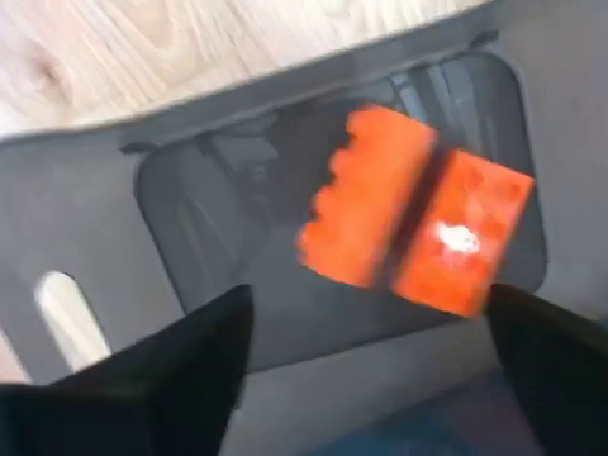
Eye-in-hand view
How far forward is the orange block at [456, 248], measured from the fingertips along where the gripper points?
about 4.8 centimetres
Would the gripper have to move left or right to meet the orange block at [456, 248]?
right
